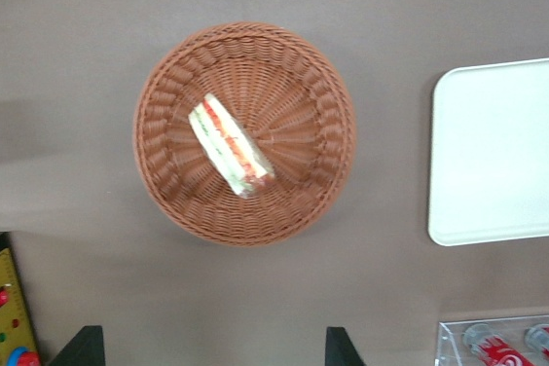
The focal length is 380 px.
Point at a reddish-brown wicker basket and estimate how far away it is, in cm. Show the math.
Location: (273, 80)
Endpoints: (166, 213), (324, 55)
Span in pixels = √((324 − 166)² + (213 − 55)²) = 223 px
Actual span ≈ 29.1 cm
Distance from the camera = focal length × actual span / span in pixels = 380 × 29.1 / 223 = 49.6 cm
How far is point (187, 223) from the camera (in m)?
0.531
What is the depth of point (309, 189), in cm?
55.0
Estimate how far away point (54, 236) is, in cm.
59.4
